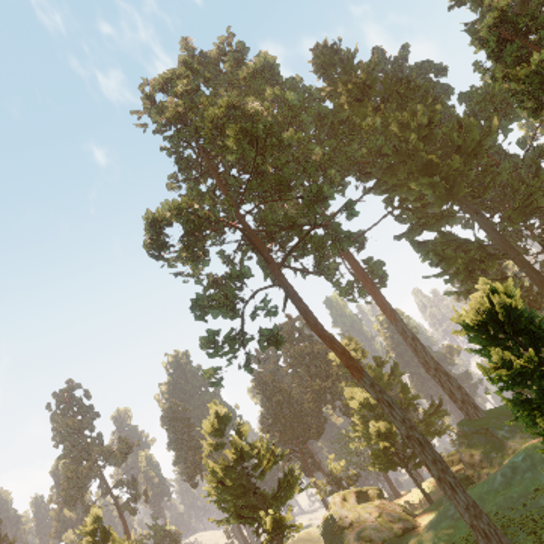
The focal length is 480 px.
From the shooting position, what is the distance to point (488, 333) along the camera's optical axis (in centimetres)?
1334

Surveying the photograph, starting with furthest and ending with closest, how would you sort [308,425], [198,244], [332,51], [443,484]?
[308,425] → [332,51] → [198,244] → [443,484]

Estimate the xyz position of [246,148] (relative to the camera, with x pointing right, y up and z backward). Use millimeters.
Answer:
(-2289, 9982, -38204)

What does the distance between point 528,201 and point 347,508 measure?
33.3 metres

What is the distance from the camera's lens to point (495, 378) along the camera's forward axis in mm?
12499

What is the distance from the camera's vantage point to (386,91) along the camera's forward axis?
60.5 m

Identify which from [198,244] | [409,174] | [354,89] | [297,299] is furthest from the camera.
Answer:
[354,89]

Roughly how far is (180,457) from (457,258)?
178 ft

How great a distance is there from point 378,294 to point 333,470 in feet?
82.7

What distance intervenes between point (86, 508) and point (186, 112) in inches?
2465

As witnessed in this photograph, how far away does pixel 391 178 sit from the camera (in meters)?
54.0

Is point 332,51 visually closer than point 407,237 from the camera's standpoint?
No

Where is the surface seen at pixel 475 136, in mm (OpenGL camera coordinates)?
(20429, 14183, -52425)

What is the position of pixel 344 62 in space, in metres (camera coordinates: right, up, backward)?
(8.64, 26.64, -61.80)

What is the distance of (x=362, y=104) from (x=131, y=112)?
2764cm

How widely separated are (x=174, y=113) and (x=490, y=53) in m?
25.7

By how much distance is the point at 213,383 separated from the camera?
118 ft

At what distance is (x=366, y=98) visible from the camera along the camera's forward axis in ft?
192

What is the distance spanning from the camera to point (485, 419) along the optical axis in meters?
46.1

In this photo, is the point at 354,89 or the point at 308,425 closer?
the point at 354,89

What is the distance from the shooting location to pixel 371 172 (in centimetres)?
5753

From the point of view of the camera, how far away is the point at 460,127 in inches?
1971

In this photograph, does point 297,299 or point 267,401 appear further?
point 267,401
